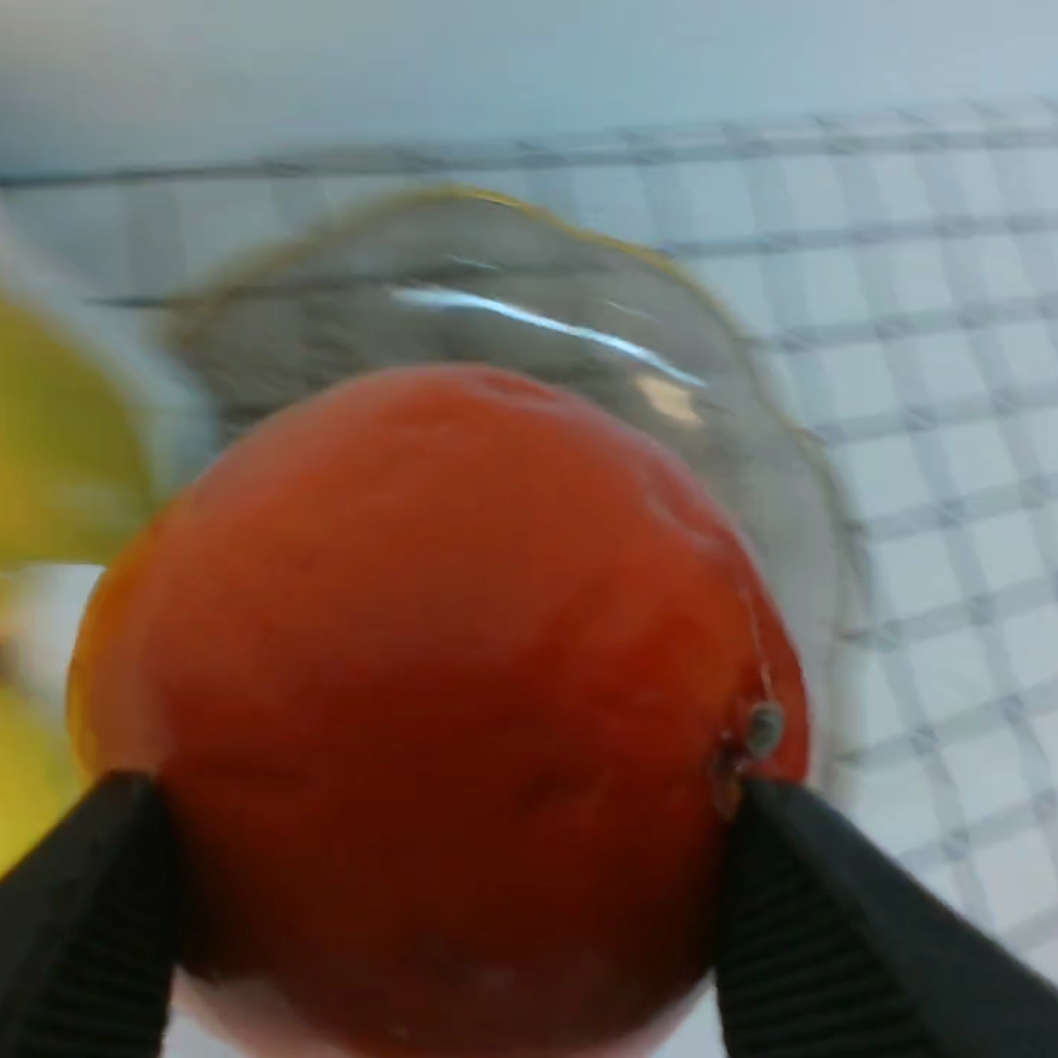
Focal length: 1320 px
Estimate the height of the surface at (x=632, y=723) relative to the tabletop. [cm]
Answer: 26.1 cm
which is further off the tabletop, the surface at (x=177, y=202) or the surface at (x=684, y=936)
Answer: the surface at (x=684, y=936)
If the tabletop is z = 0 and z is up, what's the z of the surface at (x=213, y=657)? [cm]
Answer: 24.5 cm
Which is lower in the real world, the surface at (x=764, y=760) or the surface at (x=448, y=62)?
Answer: the surface at (x=448, y=62)
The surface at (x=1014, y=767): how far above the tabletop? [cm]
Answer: 0.0 cm
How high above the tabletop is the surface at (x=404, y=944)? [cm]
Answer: 25.0 cm
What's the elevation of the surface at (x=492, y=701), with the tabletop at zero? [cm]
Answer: 25.8 cm
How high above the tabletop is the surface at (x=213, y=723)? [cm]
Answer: 24.4 cm
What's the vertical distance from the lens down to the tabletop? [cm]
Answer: 34.9 cm
